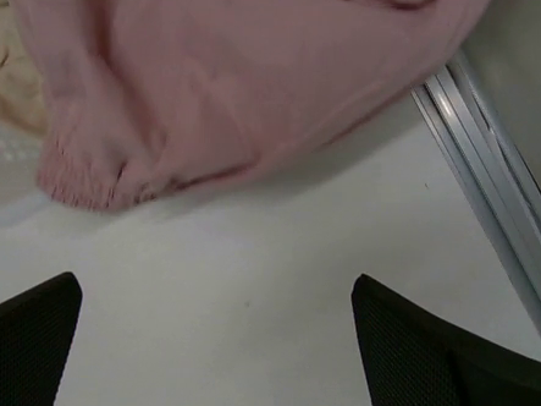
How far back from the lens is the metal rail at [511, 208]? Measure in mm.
389 millimeters
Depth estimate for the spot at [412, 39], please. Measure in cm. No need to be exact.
24 centimeters
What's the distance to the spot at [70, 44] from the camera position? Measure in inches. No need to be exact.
10 inches
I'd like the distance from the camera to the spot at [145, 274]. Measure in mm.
393 millimeters
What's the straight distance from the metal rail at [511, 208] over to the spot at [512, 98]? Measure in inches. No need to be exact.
3 inches
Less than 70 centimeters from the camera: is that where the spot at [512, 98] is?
yep
